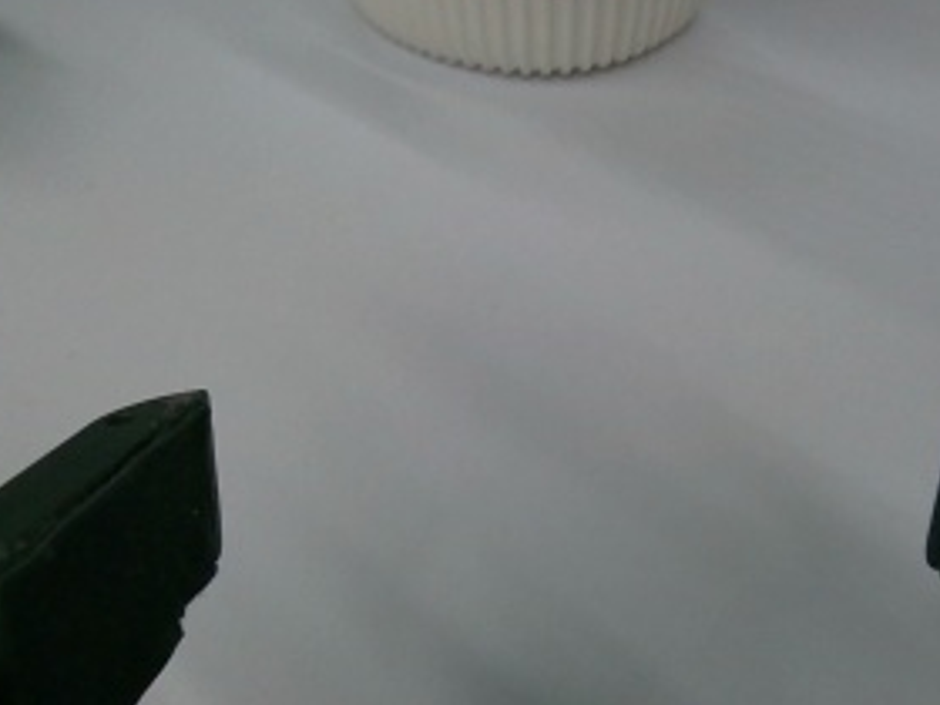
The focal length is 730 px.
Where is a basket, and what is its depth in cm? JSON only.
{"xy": [528, 8], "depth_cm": 23.9}
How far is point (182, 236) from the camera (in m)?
0.219
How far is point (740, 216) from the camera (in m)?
0.212
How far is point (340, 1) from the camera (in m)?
0.303
